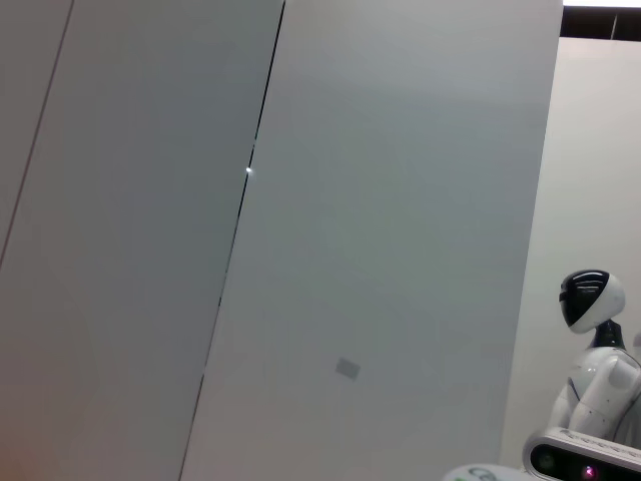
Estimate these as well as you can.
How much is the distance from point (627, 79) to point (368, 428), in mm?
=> 2541 millimetres
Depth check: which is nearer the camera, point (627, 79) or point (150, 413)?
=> point (150, 413)
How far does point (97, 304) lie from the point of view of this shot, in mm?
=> 597 millimetres
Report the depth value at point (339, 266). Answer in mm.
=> 835 millimetres
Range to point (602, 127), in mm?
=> 2704 millimetres
